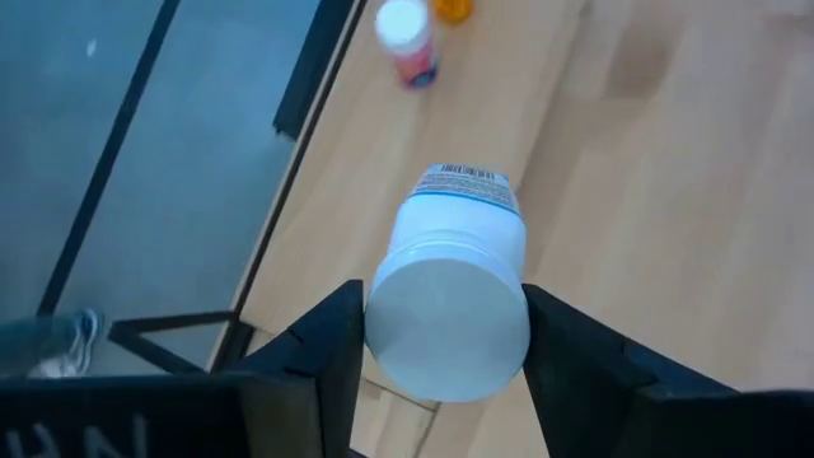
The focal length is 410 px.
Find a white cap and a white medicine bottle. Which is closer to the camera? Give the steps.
White cap: pixel (407, 40), depth: about 31.0 cm
White medicine bottle: pixel (448, 286), depth: about 9.1 cm
Compare the depths: 9.1 < 31.0
Closer to the camera: white medicine bottle
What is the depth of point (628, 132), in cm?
38.3
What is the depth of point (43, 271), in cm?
156.9
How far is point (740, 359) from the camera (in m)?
0.34
